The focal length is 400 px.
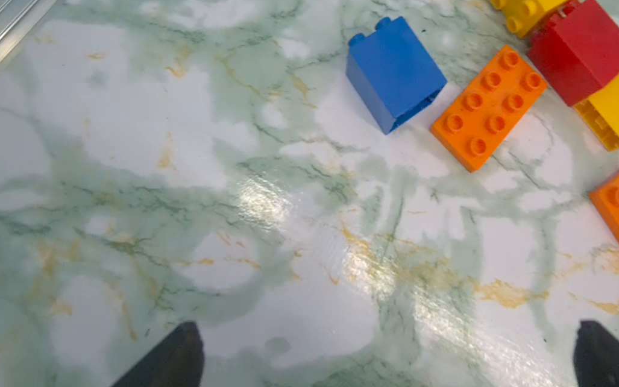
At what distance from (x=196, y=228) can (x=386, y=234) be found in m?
0.091

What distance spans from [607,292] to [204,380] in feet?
0.647

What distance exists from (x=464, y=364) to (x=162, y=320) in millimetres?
139

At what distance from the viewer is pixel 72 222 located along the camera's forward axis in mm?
211

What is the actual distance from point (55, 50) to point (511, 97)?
0.237 meters

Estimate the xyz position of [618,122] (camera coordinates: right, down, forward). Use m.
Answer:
(0.164, -0.034, 0.189)

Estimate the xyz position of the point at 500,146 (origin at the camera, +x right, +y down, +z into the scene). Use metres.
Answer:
(0.105, -0.024, 0.206)

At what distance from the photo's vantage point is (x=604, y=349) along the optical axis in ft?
0.266

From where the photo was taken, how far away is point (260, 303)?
0.671 feet

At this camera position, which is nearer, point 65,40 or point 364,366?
point 364,366

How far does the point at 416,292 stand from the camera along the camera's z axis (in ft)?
0.660

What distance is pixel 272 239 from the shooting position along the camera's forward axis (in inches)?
8.15

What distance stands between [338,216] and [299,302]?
0.134ft

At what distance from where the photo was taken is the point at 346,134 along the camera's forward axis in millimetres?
211

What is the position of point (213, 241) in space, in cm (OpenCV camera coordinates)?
(-4.3, 1.9, 20.8)

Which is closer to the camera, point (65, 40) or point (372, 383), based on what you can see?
point (372, 383)

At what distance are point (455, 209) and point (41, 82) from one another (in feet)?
0.708

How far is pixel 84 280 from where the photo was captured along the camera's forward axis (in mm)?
208

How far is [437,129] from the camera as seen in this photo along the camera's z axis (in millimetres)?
199

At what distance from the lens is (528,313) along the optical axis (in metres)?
0.198
